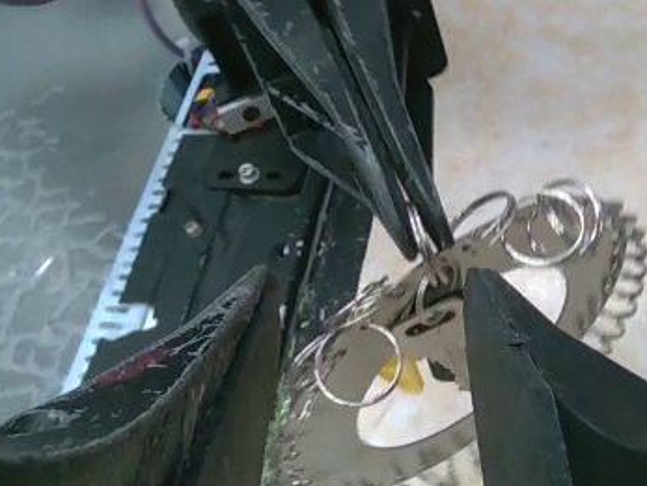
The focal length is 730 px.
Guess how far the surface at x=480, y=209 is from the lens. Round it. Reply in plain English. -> Roughly 43 cm.
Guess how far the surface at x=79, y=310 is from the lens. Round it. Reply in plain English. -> Roughly 48 cm.
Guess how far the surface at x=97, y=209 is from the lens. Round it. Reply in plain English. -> Roughly 52 cm.
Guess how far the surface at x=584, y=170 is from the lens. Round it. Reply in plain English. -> Roughly 42 cm.
